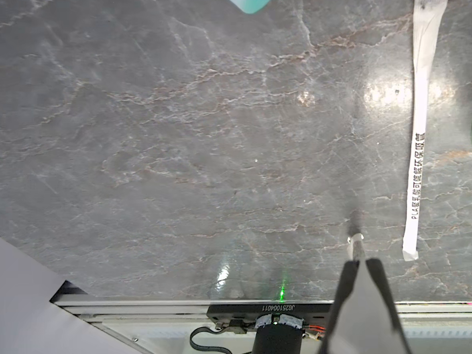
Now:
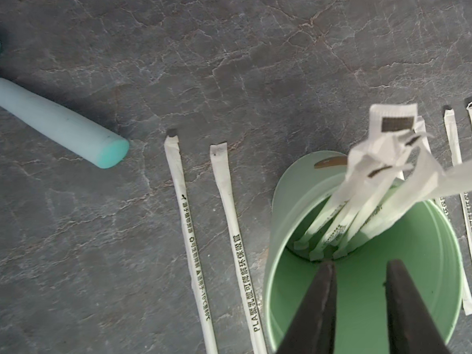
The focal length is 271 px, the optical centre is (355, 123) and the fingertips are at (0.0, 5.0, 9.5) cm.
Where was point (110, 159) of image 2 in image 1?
[259, 0]
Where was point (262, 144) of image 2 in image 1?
out of view
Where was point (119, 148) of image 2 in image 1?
out of view
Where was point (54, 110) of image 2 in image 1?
out of view
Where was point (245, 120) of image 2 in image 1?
out of view
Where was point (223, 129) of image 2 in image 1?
out of view
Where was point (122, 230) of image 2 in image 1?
[275, 94]
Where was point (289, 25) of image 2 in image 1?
out of view
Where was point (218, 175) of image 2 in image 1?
[420, 45]
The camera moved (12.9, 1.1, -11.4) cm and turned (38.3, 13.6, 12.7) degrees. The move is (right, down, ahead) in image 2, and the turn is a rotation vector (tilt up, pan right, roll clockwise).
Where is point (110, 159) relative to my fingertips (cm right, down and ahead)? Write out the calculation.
Same point in image 1: (259, 0)
Lens distortion: small
With the camera's turn undone = (259, 0) rotated by (-38.3, -13.6, -12.7) degrees = (177, 220)
Shift in x = 177 − 110 = 67 px
Pixels from centre = 177 − 355 = -178 px
Depth = (focal length × move right − pixels from centre × move ahead) / shift = (271 × 12.9 − (-178) × (-11.4)) / 67 = (3495.9 − 2029.2) / 67 = 1466.7 / 67 = 21.9 cm
Right of the camera = (x − centre x) × depth / focal length = (110 − 355) × 21.9 / 271 = -19.8 cm
Down from the camera = (y − centre y) × depth / focal length = (159 − 123) × 21.9 / 271 = 2.9 cm
From the fingertips = (right, down, depth) − fingertips = (-19.8, 2.9, 21.9) − (0.0, 5.0, 9.5) = (-19.8, -2.1, 12.4) cm
Between the fingers? no
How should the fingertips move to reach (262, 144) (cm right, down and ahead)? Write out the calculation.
Same point in image 1: out of view, so can't triangulate
Depth by eye ≈ 26.8 cm
Right of the camera = (x − centre x) × depth / focal length = (262 − 355) × 26.8 / 271 = -9.2 cm
Down from the camera = (y − centre y) × depth / focal length = (144 − 123) × 26.8 / 271 = 2.1 cm
From the fingertips = (right, down, depth) − fingertips = (-9.2, 2.1, 26.8) − (0.0, 5.0, 9.5) = (-9.2, -2.9, 17.3) cm
Between the fingers? no
